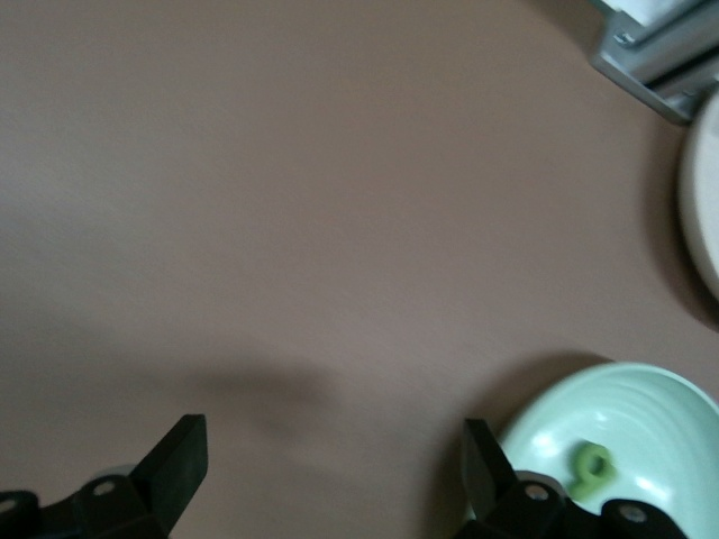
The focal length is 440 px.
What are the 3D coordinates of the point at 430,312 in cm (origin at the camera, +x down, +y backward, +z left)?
(2.1, -23.4, -3.6)

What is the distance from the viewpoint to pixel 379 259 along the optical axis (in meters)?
0.227

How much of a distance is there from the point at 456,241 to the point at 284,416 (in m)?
0.129

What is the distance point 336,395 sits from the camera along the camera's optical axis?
21.3 centimetres

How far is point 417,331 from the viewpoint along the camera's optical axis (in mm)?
230

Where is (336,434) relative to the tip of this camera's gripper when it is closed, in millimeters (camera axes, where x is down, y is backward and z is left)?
(16, -48, 3)

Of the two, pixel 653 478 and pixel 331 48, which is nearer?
pixel 331 48

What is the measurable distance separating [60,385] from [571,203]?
0.287m

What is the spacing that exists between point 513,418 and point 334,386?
0.107m

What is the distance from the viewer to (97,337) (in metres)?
0.182

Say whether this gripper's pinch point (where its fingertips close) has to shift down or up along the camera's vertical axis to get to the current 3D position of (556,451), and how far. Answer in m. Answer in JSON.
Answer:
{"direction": "down", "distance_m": 0.038}

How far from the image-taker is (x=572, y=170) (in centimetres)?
27.5

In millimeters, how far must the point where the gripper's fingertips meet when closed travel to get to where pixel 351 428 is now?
52

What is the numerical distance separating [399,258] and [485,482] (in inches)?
5.08

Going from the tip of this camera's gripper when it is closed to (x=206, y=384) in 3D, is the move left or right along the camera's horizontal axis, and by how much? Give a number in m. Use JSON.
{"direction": "left", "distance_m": 0.060}

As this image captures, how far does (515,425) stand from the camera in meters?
0.229

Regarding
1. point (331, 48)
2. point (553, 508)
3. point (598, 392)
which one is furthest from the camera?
point (598, 392)

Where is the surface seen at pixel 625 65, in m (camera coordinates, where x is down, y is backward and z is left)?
(-0.139, -0.286, -0.174)

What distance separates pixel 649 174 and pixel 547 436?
0.637 feet

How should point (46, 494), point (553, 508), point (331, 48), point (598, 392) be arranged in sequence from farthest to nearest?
point (598, 392) → point (331, 48) → point (46, 494) → point (553, 508)

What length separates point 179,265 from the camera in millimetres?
195

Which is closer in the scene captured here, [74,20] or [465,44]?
[74,20]

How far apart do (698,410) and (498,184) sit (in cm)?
17.7

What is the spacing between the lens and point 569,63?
11.14 inches

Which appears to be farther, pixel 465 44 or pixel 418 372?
pixel 465 44

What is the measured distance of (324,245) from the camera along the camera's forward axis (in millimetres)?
218

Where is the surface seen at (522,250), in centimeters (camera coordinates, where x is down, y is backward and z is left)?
(-1.4, -25.7, -9.4)
